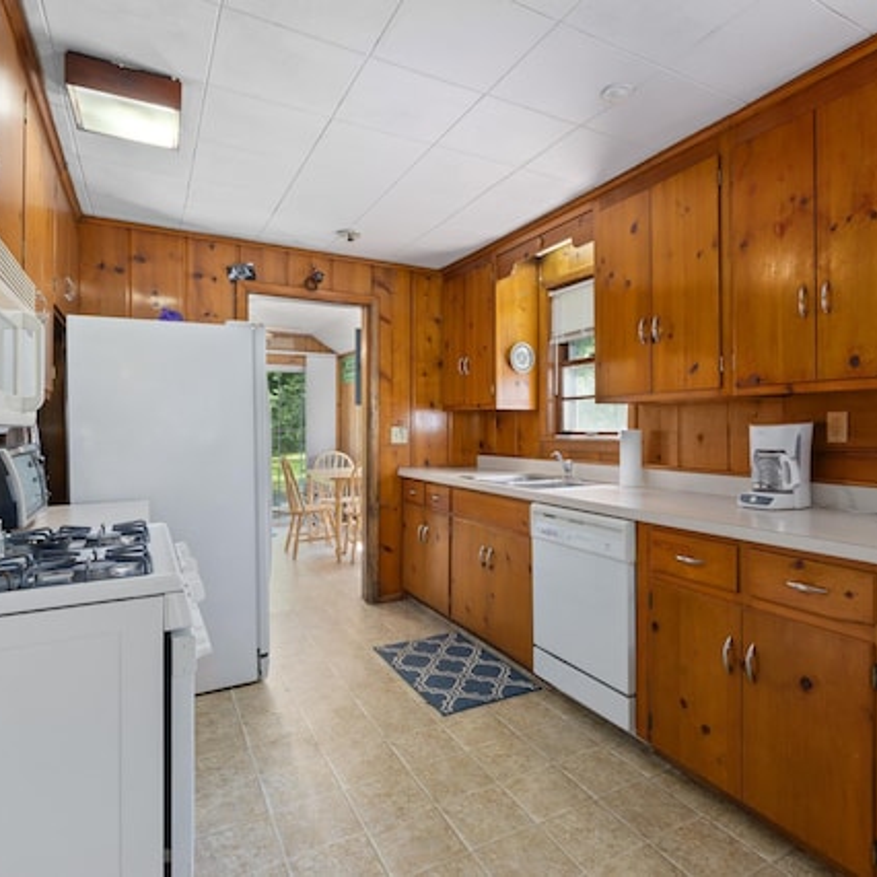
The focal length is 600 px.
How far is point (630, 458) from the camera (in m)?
2.943
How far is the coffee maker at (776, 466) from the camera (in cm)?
213.7
